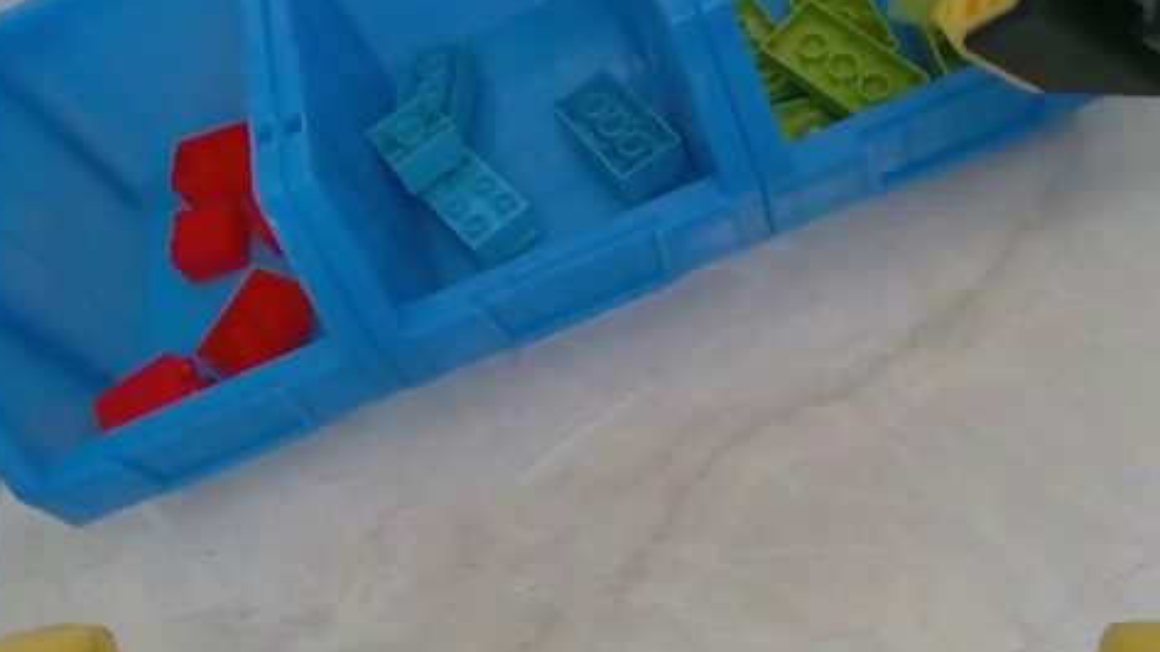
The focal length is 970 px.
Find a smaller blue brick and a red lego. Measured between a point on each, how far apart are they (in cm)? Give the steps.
Smaller blue brick: pixel (474, 199), depth: about 42.6 cm
Red lego: pixel (167, 381), depth: about 40.4 cm
Offset in the image plane: about 14.9 cm
Depth offset = 42.6 - 40.4 = 2.2 cm
Straight-line distance = sqrt(offset in the image plane^2 + depth offset^2) = sqrt(14.9^2 + 2.2^2) = 15.1 cm
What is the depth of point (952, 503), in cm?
32.0
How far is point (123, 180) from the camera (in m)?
0.514
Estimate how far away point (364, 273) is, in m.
0.344
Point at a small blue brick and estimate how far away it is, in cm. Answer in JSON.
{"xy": [442, 74], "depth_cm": 47.7}
